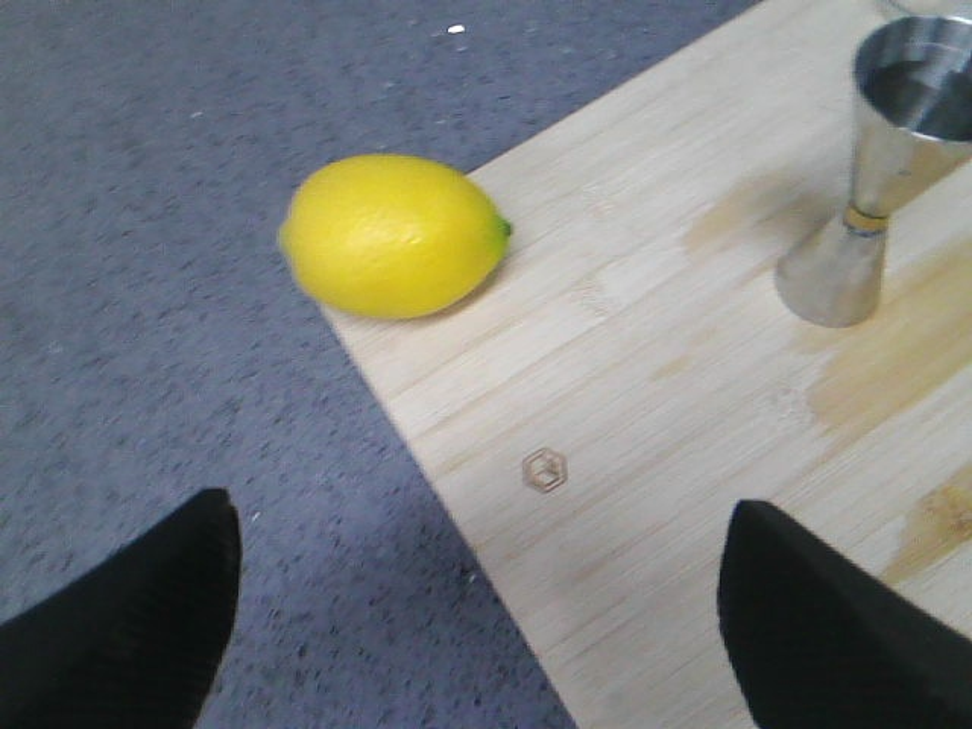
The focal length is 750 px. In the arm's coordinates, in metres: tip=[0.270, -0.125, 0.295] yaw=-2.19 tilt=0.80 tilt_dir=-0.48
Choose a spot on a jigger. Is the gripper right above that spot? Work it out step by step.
Jigger: at (883, 167)
Going straight down, the gripper lands at: (532, 622)
Error right in the image ~ 0.110 m
Error up in the image ~ 0.124 m
Image right, in the arm's axes = (cos(yaw), sin(yaw)) = (cos(-2.19), sin(-2.19)) = (-0.580, -0.814)
Image up, in the arm's axes = (-sin(yaw), cos(yaw)) = (0.814, -0.580)
Move = error right * image right + error up * image up = 0.110 * (-0.580, -0.814) + 0.124 * (0.814, -0.580) = (0.037, -0.161) m
Goal = tip + move = (0.270, -0.125) + (0.037, -0.161) = (0.307, -0.286) m
Distance to move = sqrt(0.037**2 + (-0.161)**2) = 0.165 m
Lined up (within 0.02 m)? 0.165 >= 0.02, so no
